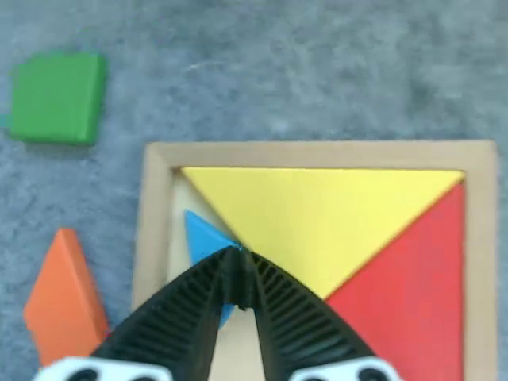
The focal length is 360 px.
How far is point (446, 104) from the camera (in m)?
0.12
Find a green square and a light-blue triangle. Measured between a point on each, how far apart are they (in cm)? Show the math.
Green square: at (56, 98), depth ≈ 13.9 cm
Light-blue triangle: at (202, 233), depth ≈ 12.9 cm
Gap across the image ≈ 7.8 cm
Depth gap = 13.9 − 12.9 = 1.0 cm
Total distance = √(gap across the image² + depth gap²) = √(7.8² + 1.0²) = 7.9 cm
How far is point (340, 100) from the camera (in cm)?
12.9
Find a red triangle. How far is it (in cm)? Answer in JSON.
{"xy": [413, 293], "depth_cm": 11.1}
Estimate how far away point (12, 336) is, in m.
0.14
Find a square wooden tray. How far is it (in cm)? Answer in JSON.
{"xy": [318, 152], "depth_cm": 12.0}
